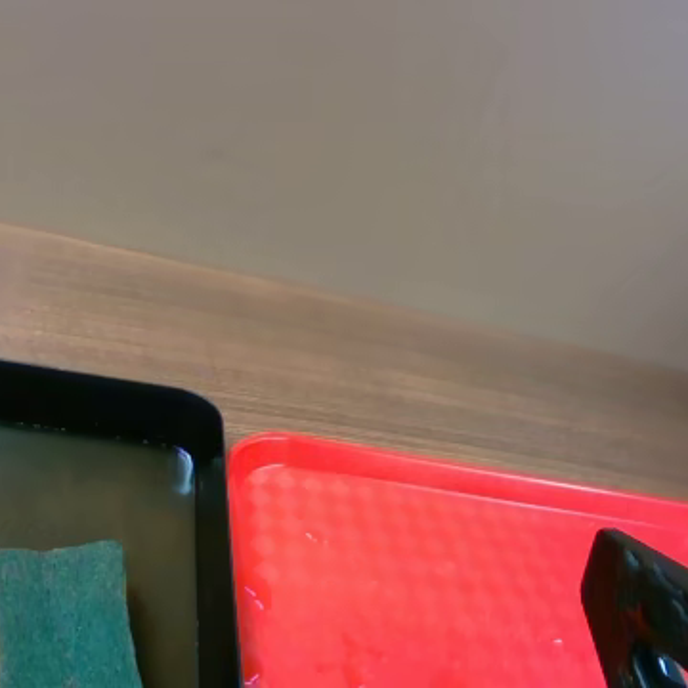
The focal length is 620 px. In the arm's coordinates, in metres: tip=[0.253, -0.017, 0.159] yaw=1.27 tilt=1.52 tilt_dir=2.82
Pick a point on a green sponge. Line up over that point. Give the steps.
Green sponge: at (56, 612)
Going straight down, the gripper lands: below the picture
Error right in the picture ≈ -0.043 m
Error up in the picture ≈ 0.086 m
Picture right, in the arm's axes = (cos(yaw), sin(yaw)) = (cos(1.27), sin(1.27)) = (0.296, 0.955)
Picture up, in the arm's axes = (-sin(yaw), cos(yaw)) = (-0.955, 0.296)
Move = error right × picture right + error up × picture up = -0.043 × (0.296, 0.955) + 0.086 × (-0.955, 0.296) = (-0.095, -0.016) m
Goal = tip + move = (0.253, -0.017) + (-0.095, -0.016) = (0.158, -0.033) m
Distance to move = √((-0.095)² + (-0.016)²) = 0.096 m
Lined up before the move (within 0.02 m)? 0.096 ≥ 0.02, so no
